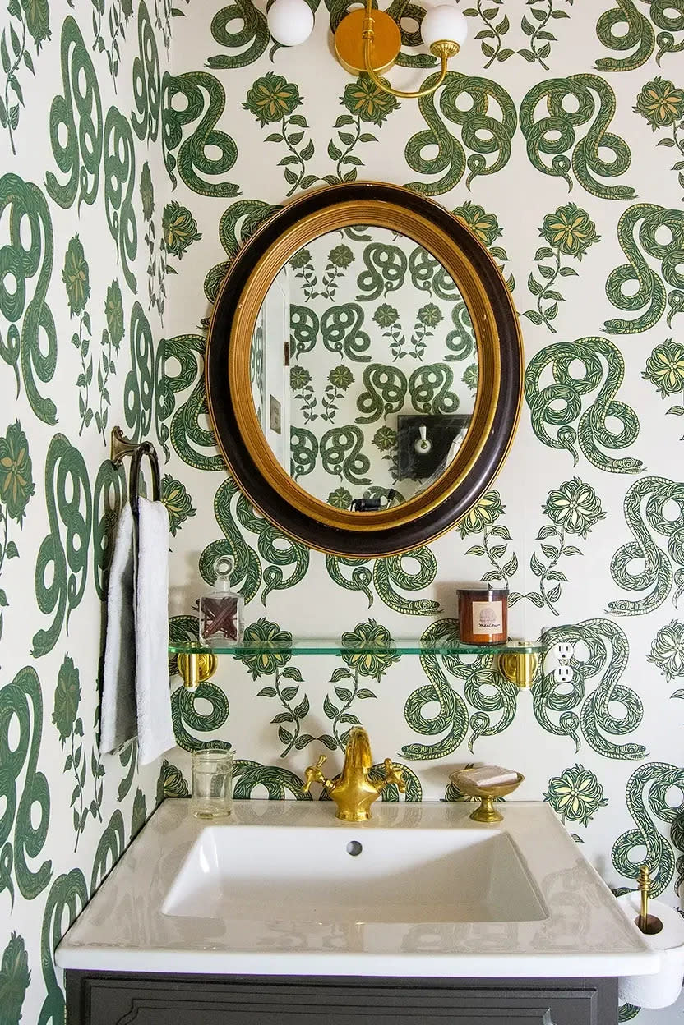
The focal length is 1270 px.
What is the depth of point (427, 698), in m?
2.025
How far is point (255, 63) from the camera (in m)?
2.049
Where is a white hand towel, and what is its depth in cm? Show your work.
Pixel: (152, 636)
Opposite edges: (152, 503), (152, 760)
Size in the image = 760 − 503 = 257 px
True size ≈ 35.9 cm
Distance = focal length × true size ÷ size in the image = 1270 × 35.9 ÷ 257 = 177.4 cm
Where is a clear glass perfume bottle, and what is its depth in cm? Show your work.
Pixel: (222, 609)
Opposite edges: (219, 647), (224, 556)
Size in the image = √((224 − 219)² + (647 − 556)²) = 91 px
True size ≈ 14.1 cm
Distance = focal length × true size ÷ size in the image = 1270 × 14.1 ÷ 91 = 196.8 cm
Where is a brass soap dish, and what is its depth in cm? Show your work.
Pixel: (485, 794)
Opposite edges: (449, 777), (505, 797)
Size in the image = √((505 − 449)² + (797 − 777)²) = 59 px
True size ≈ 8.9 cm
Distance = focal length × true size ÷ size in the image = 1270 × 8.9 ÷ 59 = 191.6 cm
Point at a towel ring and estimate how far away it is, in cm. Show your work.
Pixel: (136, 464)
Opposite edges: (120, 428), (153, 500)
Size in the image = √((153 − 120)² + (500 − 428)²) = 79 px
True size ≈ 11.2 cm
Distance = focal length × true size ÷ size in the image = 1270 × 11.2 ÷ 79 = 180.1 cm
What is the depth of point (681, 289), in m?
2.021
